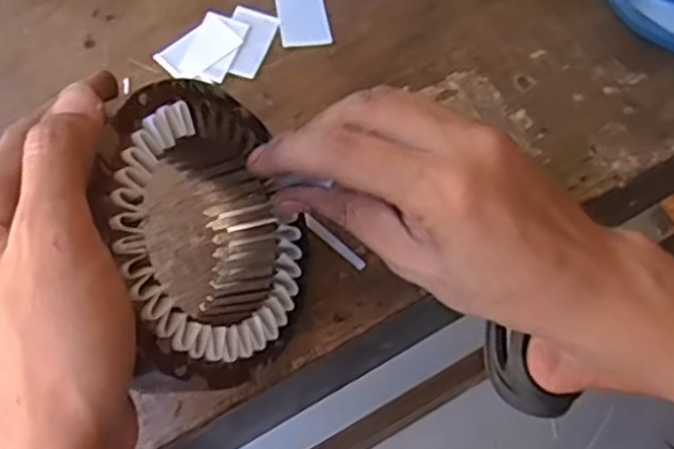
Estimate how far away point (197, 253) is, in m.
0.279
